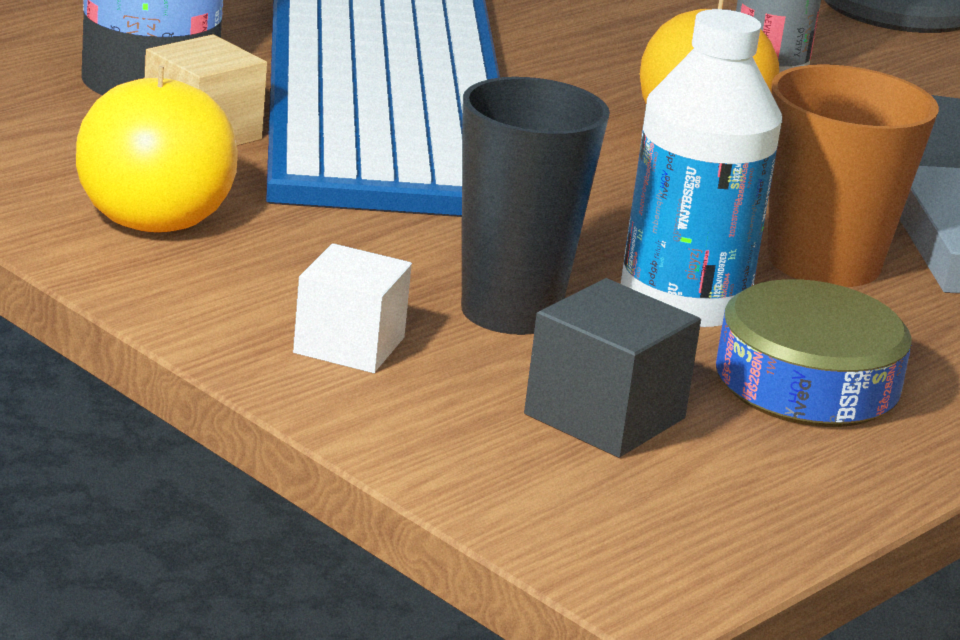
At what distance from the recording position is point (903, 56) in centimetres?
152.6

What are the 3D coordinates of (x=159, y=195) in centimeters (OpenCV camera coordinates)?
(-15.1, -5.9, 114.7)

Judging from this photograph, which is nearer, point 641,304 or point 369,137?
point 641,304

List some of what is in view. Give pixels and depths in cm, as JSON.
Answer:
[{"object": "bottle", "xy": [704, 173], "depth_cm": 112.0}, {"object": "cup", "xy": [843, 169], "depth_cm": 117.3}]

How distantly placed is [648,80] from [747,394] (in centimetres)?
30.8

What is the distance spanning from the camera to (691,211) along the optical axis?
1.129m

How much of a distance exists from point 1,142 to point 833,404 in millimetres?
466

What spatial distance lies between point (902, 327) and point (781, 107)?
0.143 meters

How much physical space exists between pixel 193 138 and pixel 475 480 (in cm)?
24.7

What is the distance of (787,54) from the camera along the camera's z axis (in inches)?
56.70

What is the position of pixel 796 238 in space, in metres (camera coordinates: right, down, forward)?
(0.157, -0.040, 1.204)

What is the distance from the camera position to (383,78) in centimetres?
135.3

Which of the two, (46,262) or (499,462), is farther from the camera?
(46,262)

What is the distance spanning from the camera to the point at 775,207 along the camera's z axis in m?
1.211

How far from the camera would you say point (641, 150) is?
1.145 metres

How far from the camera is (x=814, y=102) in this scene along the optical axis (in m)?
1.233

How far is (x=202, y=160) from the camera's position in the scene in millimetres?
1150

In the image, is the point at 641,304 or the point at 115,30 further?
the point at 115,30
